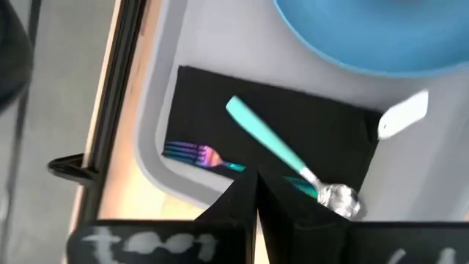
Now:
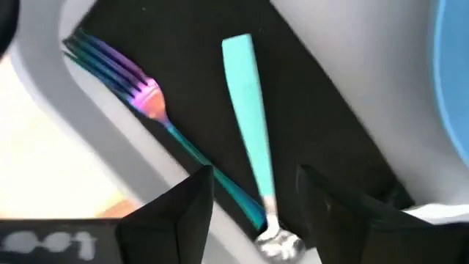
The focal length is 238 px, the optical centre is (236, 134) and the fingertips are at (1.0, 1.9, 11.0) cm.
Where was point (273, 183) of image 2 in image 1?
[299, 158]
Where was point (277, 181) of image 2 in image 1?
[301, 155]
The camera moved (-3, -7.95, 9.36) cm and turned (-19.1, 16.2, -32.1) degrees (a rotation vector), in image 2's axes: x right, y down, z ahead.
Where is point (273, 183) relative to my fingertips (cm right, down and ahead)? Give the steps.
Match in image 1: (299, 158)
Lens distortion: small
Without the rotation = (299, 158) rotated by (19.1, -16.2, 32.1) degrees = (233, 93)
Parallax in y = 93 − 183 = -90 px
Pixels from centre = 93 − 134 = -41 px
Depth = (focal length × move down − pixels from centre × move ahead) ÷ parallax = (238 × (-7.95) − (-41) × 9.36) ÷ (-90) = (-1892.1 − (-383.76)) ÷ (-90) = -1508.34 ÷ (-90) = 16.8 cm
Right of the camera = (x − centre x) × depth ÷ focal length = (273 − 236) × 16.8 ÷ 238 = 2.6 cm
Down from the camera = (y − centre y) × depth ÷ focal length = (183 − 134) × 16.8 ÷ 238 = 3.5 cm
From the fingertips = (right, down, depth) − fingertips = (2.6, 3.5, 16.8) − (1.0, 1.9, 11.0) = (1.6, 1.6, 5.8) cm
Between the fingers? no
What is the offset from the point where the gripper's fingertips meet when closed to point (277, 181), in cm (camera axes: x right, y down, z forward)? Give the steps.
Match in image 1: (301, 155)
Lens distortion: small
Without the rotation = (301, 155) rotated by (19.1, -16.2, 32.1) degrees = (237, 91)
Parallax in y = 91 − 181 = -90 px
Pixels from centre = 91 − 134 = -43 px
Depth = (focal length × move down − pixels from centre × move ahead) ÷ parallax = (238 × (-7.95) − (-43) × 9.36) ÷ (-90) = (-1892.1 − (-402.48)) ÷ (-90) = -1489.62 ÷ (-90) = 16.6 cm
Right of the camera = (x − centre x) × depth ÷ focal length = (277 − 236) × 16.6 ÷ 238 = 2.9 cm
Down from the camera = (y − centre y) × depth ÷ focal length = (181 − 134) × 16.6 ÷ 238 = 3.3 cm
From the fingertips = (right, down, depth) − fingertips = (2.9, 3.3, 16.6) − (1.0, 1.9, 11.0) = (1.9, 1.4, 5.6) cm
Between the fingers? no
